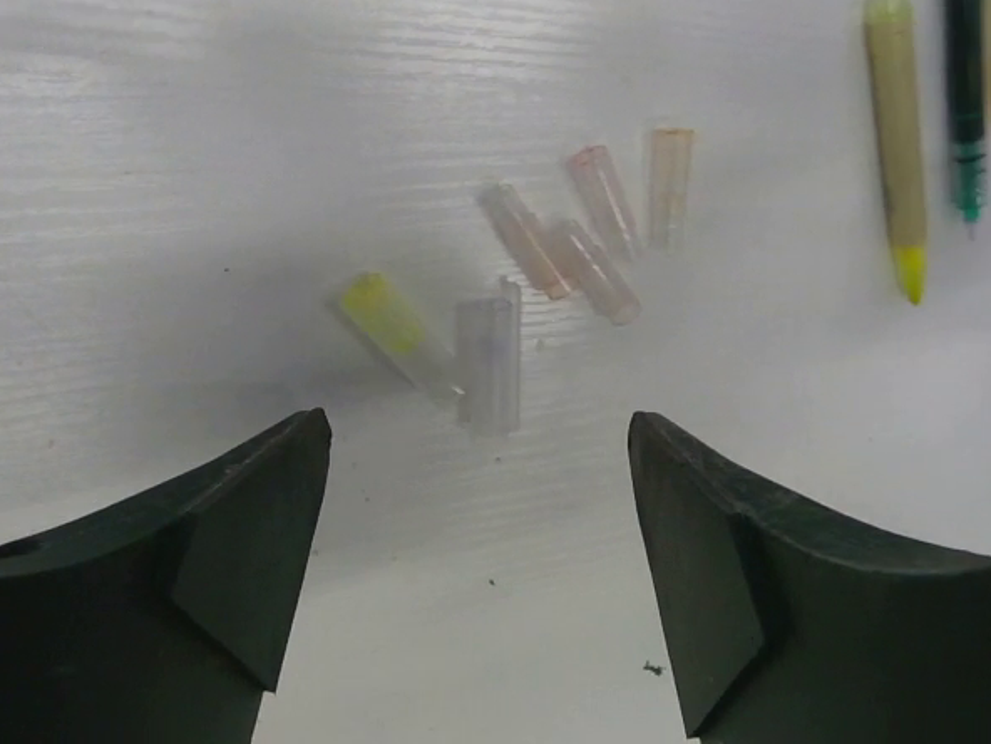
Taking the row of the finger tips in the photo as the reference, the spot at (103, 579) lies below it.
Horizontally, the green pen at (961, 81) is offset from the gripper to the right.
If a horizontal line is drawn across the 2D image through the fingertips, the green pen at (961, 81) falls above it.
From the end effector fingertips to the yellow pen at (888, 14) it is 0.170 m.
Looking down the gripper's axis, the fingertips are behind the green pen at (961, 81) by 0.113 m.
